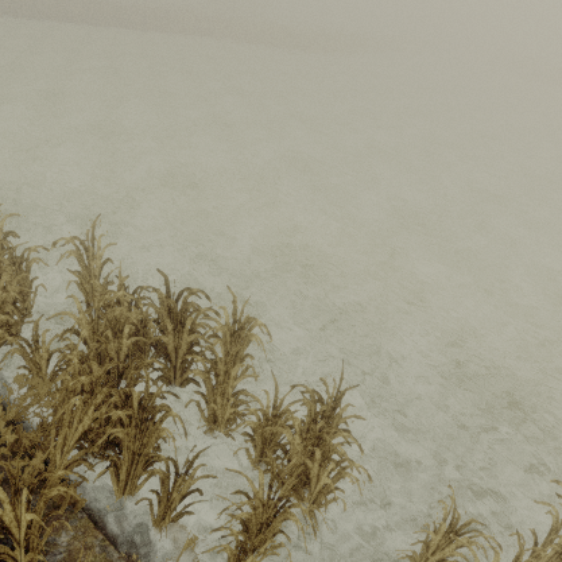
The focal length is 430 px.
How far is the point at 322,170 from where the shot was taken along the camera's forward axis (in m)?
17.8

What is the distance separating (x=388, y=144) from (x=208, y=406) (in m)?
20.3

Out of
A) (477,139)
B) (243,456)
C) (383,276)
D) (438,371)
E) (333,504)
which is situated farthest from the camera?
(477,139)

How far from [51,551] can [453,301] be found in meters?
9.71

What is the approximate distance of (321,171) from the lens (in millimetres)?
17657

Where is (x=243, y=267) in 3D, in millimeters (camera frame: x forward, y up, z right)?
(10384, 272, -930)

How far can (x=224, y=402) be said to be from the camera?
18.1 ft

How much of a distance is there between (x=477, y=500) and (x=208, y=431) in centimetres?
397

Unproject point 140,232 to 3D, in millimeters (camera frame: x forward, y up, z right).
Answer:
(10927, 1178, -3574)

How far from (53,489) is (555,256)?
50.9 feet

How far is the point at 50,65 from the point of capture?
2546 centimetres

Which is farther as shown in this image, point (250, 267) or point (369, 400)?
point (250, 267)

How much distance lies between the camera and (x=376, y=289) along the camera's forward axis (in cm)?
1067

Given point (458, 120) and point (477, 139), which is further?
point (458, 120)

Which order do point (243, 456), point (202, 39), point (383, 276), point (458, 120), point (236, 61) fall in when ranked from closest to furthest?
point (243, 456), point (383, 276), point (458, 120), point (236, 61), point (202, 39)

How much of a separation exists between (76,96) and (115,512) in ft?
69.3

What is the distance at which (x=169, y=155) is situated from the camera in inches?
638

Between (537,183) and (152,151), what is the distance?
56.8 feet

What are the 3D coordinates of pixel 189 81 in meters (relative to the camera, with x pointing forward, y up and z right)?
(27.25, 11.84, -5.63)

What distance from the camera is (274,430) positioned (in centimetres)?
515

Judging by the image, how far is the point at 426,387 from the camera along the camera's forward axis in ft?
25.9

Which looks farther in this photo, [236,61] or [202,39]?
[202,39]
